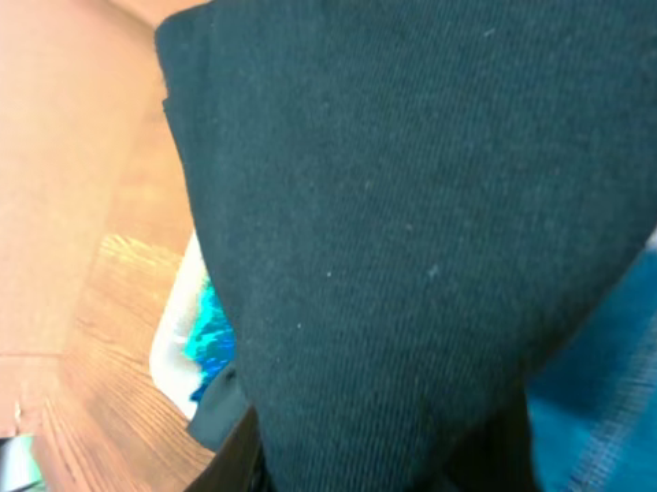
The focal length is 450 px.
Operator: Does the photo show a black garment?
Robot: yes
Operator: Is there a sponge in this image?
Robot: no
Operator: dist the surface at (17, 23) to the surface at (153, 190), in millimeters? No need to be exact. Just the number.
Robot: 348
